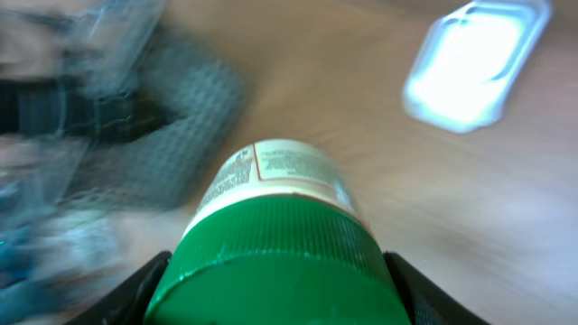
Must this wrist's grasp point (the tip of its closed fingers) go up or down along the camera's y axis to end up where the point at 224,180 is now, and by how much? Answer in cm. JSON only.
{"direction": "up", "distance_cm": 2.8}

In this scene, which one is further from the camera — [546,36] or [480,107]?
[546,36]

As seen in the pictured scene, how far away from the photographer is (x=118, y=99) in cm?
27.6

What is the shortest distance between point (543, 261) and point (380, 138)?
0.243 metres

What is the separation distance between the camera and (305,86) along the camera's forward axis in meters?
0.586

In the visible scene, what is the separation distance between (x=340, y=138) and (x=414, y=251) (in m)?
0.212

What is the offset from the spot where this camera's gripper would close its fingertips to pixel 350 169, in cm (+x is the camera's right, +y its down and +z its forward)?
(10.5, -2.2, 38.1)

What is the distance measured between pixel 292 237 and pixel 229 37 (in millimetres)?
833

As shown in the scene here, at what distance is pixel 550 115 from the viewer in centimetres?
34.4

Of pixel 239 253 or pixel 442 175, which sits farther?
pixel 442 175

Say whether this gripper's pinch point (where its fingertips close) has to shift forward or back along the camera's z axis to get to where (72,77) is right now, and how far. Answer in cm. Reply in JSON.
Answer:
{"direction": "forward", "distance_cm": 18.0}

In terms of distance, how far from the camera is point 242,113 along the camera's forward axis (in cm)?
64.9

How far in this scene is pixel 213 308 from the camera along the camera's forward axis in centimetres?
6.5

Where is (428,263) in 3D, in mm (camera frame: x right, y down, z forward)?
(182, 131, 373)

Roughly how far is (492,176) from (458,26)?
18.9cm

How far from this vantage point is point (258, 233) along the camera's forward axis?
0.069 meters

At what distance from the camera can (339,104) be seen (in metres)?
0.526

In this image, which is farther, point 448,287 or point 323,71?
point 323,71

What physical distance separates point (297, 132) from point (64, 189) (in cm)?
40.4

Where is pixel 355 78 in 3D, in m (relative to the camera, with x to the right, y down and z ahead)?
(0.123, -0.146, 0.520)

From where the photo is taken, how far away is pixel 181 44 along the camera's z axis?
1.556 ft

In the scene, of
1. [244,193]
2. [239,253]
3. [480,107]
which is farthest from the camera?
[480,107]

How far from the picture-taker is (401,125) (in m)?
0.447

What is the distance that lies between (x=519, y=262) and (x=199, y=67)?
0.535 meters

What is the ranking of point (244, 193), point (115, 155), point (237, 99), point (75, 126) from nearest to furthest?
point (244, 193)
point (75, 126)
point (115, 155)
point (237, 99)

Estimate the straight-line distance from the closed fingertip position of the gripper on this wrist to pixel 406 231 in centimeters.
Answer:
35.2

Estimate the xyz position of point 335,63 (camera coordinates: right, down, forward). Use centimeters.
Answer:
(9.4, -18.6, 55.7)
